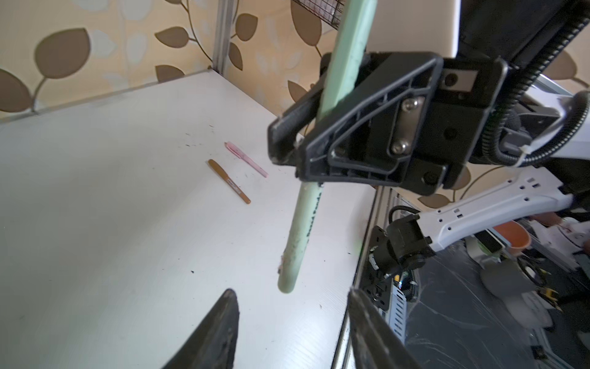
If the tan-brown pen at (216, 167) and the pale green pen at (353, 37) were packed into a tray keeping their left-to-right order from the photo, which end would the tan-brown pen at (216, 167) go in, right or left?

left

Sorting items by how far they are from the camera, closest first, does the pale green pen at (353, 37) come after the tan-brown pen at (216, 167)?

no

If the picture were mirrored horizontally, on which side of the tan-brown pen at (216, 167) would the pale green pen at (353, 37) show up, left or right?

left

